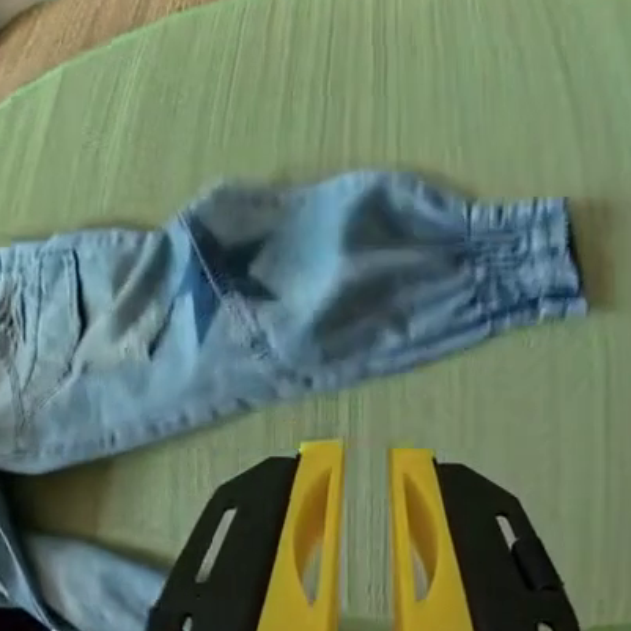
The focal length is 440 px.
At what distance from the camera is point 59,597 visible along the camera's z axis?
0.390 metres

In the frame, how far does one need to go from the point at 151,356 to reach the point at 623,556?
448 mm

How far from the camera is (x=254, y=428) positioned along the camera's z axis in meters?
0.368

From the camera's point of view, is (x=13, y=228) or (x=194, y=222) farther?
(x=13, y=228)

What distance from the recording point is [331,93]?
44.9 centimetres

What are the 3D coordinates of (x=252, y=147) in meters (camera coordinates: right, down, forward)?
(-0.065, -0.175, 0.457)

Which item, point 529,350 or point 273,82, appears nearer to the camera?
point 529,350

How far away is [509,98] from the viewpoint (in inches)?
15.51

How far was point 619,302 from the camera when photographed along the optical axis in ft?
1.044

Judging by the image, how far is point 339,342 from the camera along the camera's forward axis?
13.90 inches

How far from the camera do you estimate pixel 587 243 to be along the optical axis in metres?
0.339

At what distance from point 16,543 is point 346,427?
0.423 metres

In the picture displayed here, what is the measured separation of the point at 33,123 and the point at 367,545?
753 millimetres

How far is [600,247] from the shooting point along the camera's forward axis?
0.335 meters

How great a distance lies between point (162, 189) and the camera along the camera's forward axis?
0.480 meters

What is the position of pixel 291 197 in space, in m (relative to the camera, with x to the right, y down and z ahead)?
(-0.023, -0.110, 0.419)

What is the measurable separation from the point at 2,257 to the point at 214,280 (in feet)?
1.175

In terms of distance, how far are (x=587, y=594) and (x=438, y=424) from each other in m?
0.188

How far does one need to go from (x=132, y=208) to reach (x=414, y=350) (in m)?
0.347

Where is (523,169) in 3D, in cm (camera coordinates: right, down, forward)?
(17.5, -13.9, 36.9)
